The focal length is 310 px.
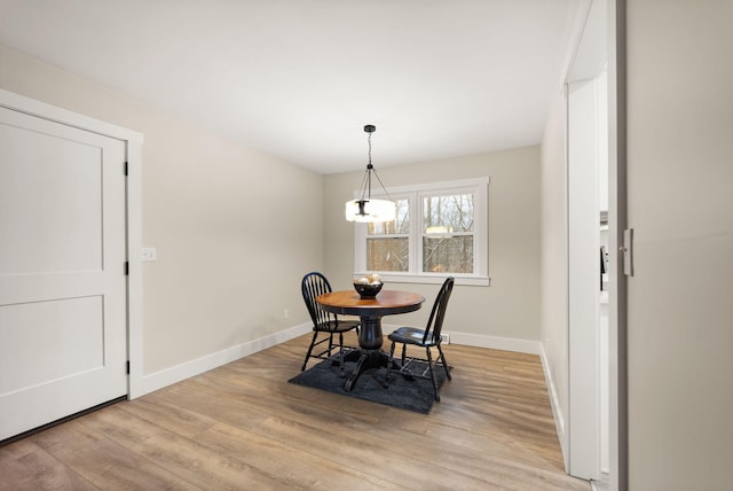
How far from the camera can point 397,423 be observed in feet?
7.11

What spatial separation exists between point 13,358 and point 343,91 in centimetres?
283

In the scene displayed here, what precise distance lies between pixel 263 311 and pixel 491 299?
280cm

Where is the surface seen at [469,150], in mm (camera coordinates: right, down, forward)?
(1258, -1160, 3859)

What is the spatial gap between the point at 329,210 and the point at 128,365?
316 centimetres

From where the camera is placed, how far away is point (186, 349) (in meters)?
2.95

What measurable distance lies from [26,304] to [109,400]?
0.93 meters

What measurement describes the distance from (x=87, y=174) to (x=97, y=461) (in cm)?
190

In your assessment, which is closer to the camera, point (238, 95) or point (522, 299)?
point (238, 95)

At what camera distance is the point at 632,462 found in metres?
0.80

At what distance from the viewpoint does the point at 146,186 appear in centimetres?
265

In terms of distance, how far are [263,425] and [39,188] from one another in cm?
218

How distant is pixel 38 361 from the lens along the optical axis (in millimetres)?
2088

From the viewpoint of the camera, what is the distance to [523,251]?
12.2 feet

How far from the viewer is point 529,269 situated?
370 cm

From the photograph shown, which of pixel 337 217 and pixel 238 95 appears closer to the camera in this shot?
pixel 238 95

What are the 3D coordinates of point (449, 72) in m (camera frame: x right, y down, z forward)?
(0.58, -1.20, 2.19)

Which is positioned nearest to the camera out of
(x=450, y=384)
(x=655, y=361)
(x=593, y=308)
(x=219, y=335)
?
(x=655, y=361)

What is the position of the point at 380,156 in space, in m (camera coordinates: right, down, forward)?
(0.18, -1.14, 4.05)

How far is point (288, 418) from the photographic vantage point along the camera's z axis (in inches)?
88.5

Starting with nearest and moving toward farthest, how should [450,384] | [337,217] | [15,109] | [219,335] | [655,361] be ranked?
[655,361] < [15,109] < [450,384] < [219,335] < [337,217]

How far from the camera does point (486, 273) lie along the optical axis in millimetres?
3910

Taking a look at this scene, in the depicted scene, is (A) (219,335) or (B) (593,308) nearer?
(B) (593,308)
